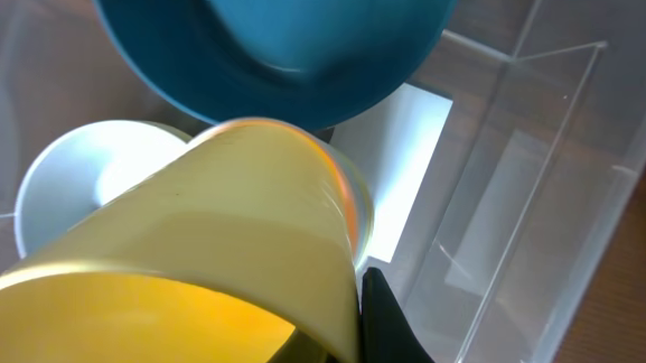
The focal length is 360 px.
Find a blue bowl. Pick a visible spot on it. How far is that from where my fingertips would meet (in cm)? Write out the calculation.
Where the fingertips would meet: at (349, 299), depth ≈ 9.5 cm
Blue bowl: at (288, 43), depth ≈ 23.2 cm
Forward = object depth − fingertip depth = 23.2 − 9.5 = 13.7 cm
Right of the fingertips ≈ -4.0 cm
Down from the fingertips ≈ -11.3 cm
Total distance = √(forward² + right² + down²) = √(13.7² + (-4.0)² + (-11.3)²) = 18.2 cm
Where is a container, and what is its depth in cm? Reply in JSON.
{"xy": [559, 62], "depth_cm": 25.7}
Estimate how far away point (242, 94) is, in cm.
21.2
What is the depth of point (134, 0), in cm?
18.2
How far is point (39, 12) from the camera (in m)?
0.259
